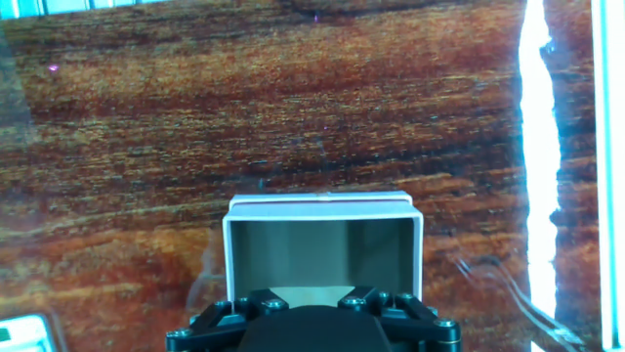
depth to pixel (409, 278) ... 14 inches
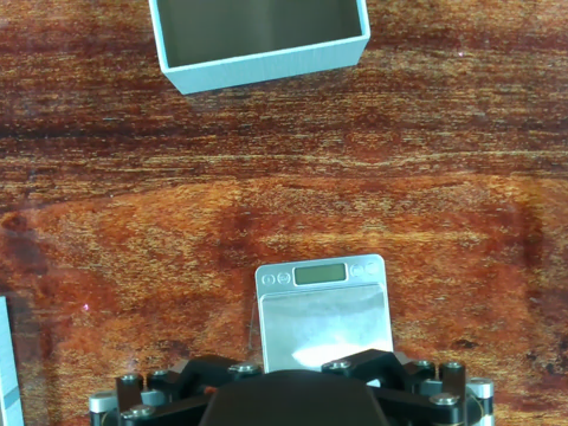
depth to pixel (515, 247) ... 18 inches
